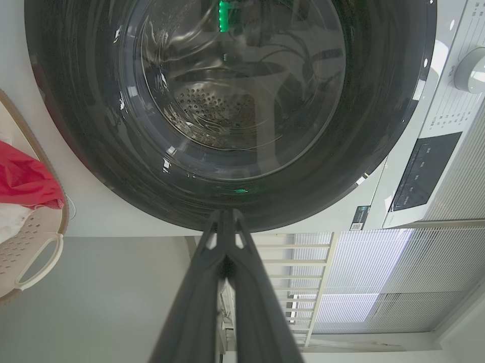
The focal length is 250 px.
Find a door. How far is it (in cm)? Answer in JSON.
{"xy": [382, 130], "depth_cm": 31.2}
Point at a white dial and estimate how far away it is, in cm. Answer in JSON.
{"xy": [477, 71], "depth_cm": 30.1}
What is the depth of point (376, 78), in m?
0.289
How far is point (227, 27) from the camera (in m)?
0.319
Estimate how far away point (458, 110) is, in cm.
32.9
